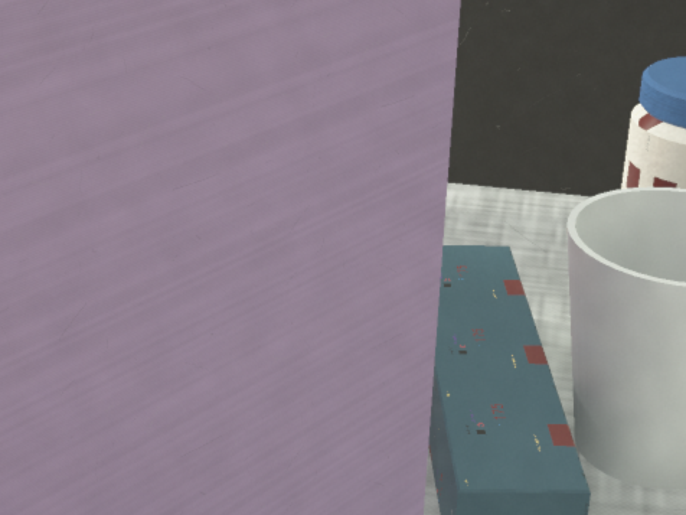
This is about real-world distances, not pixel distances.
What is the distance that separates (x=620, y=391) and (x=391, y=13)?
0.235 m

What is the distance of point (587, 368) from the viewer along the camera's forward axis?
54.6cm

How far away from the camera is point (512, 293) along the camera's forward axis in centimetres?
61.2

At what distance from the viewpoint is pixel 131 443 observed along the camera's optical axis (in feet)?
1.076

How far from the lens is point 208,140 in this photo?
1.032 ft

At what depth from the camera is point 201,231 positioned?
1.058ft

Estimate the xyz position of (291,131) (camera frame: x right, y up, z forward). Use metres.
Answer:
(-0.012, 0.030, 0.336)

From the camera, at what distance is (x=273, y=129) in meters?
0.330

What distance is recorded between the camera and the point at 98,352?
31.0cm

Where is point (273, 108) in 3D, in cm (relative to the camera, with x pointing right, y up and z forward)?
(-1.6, 3.4, 32.8)

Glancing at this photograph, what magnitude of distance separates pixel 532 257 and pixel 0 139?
1.591ft

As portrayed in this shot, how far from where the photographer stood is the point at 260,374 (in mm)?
357
